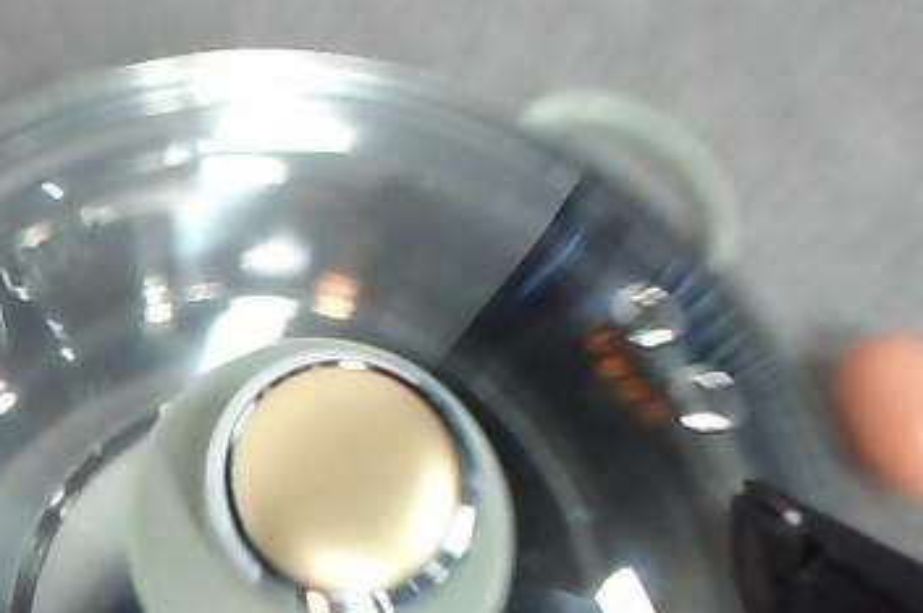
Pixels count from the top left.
Where along the depth axis is the egg at (913, 417), counting from the camera (mm)? Digits only.
=> 397
Grasp planning: width of the knob at (344, 525) (mm)? Digits only.
=> 39
How far away does the knob at (344, 525) sit from the point where this was shot (mm)? Digits only.
=> 193
I want to know how far the egg at (913, 417) is from the knob at (344, 525). (Unit: mm) Digits only.
=> 279
